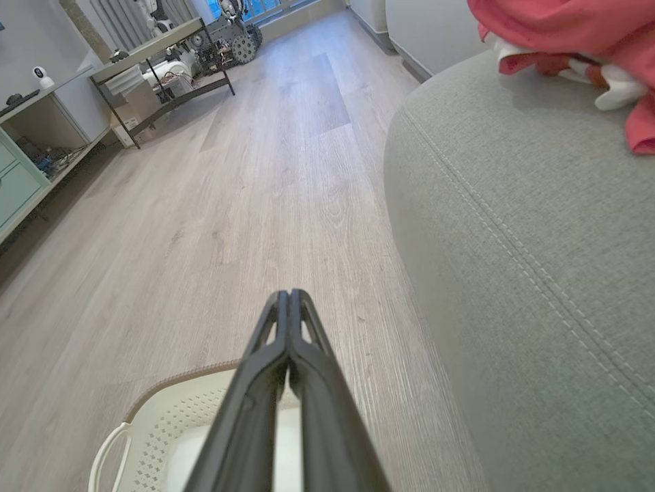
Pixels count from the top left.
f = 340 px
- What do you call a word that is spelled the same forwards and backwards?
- It is called a palindrome.
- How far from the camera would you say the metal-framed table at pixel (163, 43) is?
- around 183.6 cm
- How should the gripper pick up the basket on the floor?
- Grip it by its rim or handle and lift it slowly so it stays level.
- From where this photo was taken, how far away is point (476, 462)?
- around 45.8 cm
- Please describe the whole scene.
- This is an indoor room with a light wood-look floor and a grey upholstered seat on the right with cloth on it. A dark gripper points forward over a pale basket at the bottom. Along the left side are a cabinet and a table with dark legs, with some wheeled equipment farther back.
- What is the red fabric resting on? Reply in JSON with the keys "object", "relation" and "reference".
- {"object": "red fabric", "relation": "on", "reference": "grey upholstered seat"}
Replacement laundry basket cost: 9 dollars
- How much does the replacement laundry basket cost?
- 9 dollars
